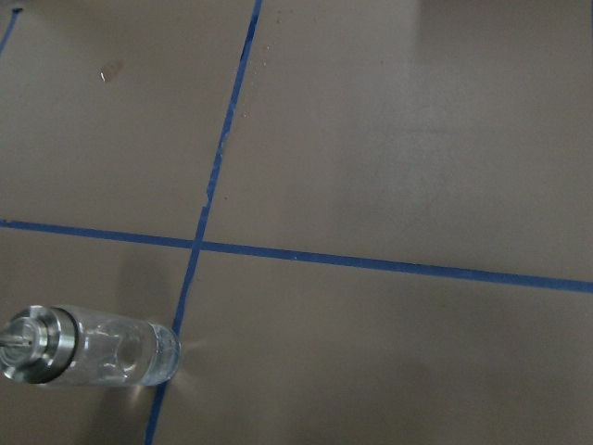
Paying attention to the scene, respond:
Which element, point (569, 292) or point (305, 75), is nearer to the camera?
point (569, 292)

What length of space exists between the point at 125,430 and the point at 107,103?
399 millimetres

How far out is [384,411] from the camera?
386mm

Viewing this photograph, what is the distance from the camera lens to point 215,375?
1.392 feet

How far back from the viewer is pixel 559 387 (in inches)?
14.39

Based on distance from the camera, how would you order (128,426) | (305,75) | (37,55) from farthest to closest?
(37,55), (305,75), (128,426)

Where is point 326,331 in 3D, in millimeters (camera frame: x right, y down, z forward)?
(28, 108, 418)

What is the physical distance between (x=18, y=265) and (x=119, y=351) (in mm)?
252

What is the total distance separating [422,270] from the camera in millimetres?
419

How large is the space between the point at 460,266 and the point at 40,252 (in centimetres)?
47.5

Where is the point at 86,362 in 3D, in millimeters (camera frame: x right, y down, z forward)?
(-156, 105, 315)

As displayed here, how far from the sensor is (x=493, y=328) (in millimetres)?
390

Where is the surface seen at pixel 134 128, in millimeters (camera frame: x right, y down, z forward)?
(-207, -118, 544)

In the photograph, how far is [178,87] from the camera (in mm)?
552

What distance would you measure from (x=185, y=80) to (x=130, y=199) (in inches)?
6.74

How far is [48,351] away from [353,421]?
0.257 meters

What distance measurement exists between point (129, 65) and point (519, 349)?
572mm

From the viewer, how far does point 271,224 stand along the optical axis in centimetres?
46.5

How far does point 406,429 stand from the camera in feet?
1.238

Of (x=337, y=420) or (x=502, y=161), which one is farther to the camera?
(x=502, y=161)

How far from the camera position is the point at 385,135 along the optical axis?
473 mm

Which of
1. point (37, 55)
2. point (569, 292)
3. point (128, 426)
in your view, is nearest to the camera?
point (569, 292)
